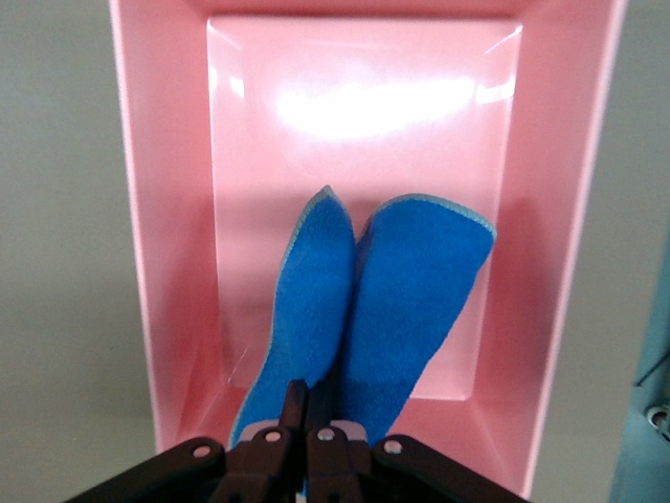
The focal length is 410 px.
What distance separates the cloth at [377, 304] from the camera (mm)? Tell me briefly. Depth: 170 mm.
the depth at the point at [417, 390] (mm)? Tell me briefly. Maybe 353 mm.
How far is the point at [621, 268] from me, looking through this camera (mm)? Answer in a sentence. Its depth is about 316 mm.
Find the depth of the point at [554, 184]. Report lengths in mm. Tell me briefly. Approximately 247 mm.
